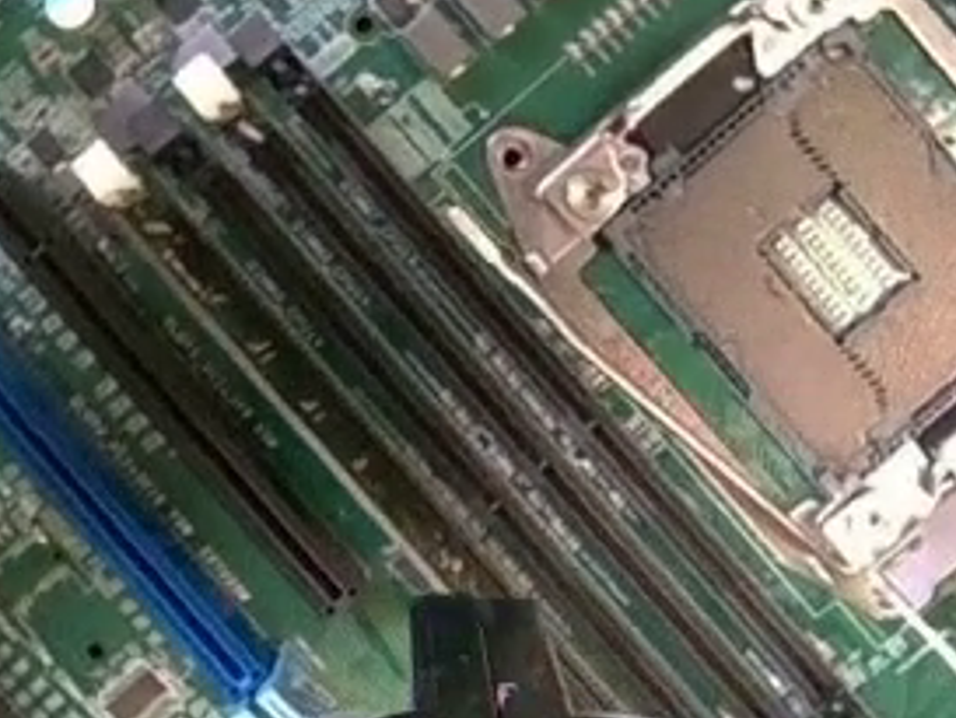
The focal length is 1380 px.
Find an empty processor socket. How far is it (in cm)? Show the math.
Location: (845, 257)
Edges: (729, 362), (950, 162)
Apparent size = sqrt((950 - 729)^2 + (362 - 162)^2) = 298 px
Physical size: about 4.8 cm
Distance from the camera = focal length * physical size / apparent size = 1380 * 4.8 / 298 = 22.2 cm
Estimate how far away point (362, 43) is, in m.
0.227
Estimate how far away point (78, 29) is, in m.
0.224
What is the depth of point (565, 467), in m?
0.226
